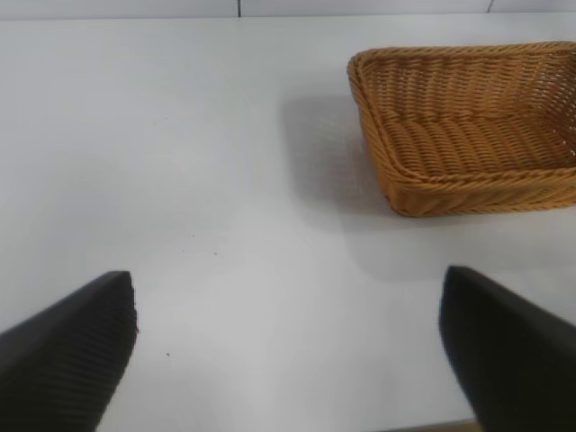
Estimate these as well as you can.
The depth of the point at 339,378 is 36 centimeters.
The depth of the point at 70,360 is 8 centimeters.
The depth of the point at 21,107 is 52 centimeters.
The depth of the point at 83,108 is 53 centimeters.
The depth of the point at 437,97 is 53 centimeters.
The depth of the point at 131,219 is 44 centimeters.
